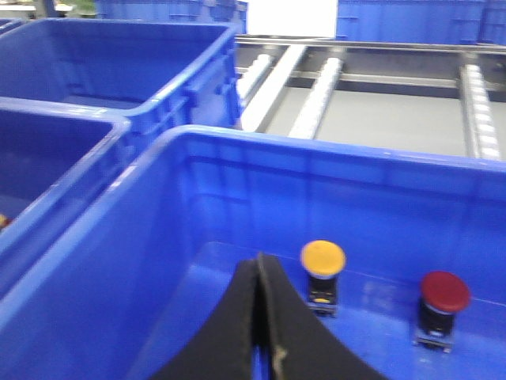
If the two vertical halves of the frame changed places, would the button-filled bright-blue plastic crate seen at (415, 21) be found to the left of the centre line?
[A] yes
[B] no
[A]

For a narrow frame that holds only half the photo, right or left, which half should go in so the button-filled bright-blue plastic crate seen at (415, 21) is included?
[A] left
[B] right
[B]

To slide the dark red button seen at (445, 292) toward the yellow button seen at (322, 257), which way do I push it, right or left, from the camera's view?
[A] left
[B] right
[A]

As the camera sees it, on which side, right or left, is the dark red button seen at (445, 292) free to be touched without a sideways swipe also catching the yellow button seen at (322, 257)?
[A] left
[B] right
[B]

